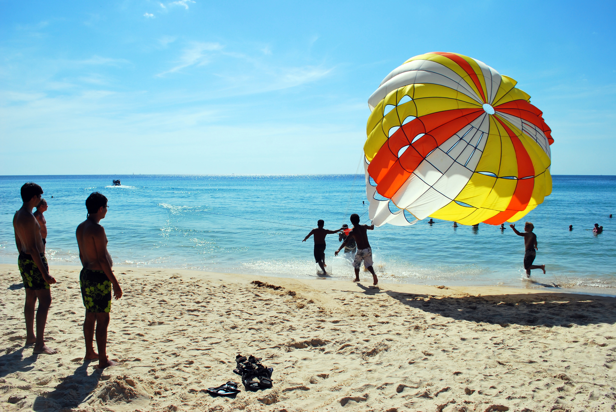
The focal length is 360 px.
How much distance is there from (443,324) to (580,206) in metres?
32.9

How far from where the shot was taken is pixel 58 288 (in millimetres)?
6617

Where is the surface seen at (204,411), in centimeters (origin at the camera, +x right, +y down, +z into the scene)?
(-86, 172, 305)

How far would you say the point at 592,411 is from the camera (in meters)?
3.04

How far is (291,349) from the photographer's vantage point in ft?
13.9

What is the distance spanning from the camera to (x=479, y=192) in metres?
7.08

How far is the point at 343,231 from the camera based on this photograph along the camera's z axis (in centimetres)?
940

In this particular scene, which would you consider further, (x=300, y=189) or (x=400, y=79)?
(x=300, y=189)

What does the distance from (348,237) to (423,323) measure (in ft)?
12.7

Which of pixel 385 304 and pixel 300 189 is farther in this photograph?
pixel 300 189

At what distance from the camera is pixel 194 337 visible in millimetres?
4535

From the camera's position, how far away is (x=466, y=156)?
23.6 feet

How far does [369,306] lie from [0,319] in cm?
523

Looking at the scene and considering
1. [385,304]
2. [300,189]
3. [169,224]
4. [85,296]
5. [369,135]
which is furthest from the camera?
[300,189]

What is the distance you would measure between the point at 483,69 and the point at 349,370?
633cm

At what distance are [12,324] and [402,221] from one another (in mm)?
6837

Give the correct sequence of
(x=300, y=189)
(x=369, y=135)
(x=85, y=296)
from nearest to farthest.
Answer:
(x=85, y=296), (x=369, y=135), (x=300, y=189)

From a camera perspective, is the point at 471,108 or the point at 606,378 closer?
the point at 606,378

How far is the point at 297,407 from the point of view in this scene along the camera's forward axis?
3.15 meters

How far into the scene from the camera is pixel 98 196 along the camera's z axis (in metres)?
3.44

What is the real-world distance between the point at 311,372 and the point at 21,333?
357cm

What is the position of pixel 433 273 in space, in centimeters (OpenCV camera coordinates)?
(346, 187, 1000)

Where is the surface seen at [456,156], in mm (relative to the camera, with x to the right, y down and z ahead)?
(2937, -979, 7195)
